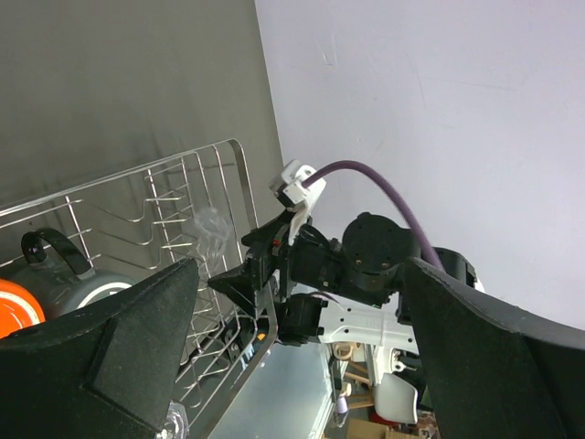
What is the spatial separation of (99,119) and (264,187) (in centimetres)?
38.2

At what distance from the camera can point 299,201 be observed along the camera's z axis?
13.81 inches

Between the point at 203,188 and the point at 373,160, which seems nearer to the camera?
the point at 203,188

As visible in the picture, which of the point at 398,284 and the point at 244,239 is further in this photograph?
the point at 244,239

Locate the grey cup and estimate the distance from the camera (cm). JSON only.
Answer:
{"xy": [91, 285], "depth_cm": 26.8}

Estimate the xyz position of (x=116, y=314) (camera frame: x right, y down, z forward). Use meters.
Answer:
(-0.045, 0.023, 0.088)

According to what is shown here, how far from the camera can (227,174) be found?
620 millimetres

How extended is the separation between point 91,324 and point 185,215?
1.509 feet

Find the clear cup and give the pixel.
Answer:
(208, 224)

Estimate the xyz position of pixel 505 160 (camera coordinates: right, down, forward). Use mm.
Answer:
(410, -117, 696)

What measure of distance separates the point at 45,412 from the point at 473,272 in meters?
0.405

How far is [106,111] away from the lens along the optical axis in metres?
0.404

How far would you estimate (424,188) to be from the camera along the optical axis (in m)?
0.781

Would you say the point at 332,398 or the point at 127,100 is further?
the point at 332,398

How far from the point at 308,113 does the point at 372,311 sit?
0.460 metres

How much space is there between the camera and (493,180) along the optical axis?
719 mm

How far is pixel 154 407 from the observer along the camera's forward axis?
4.17 inches

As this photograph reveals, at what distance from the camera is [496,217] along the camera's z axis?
74.5 cm

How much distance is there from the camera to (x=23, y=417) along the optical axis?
61 mm
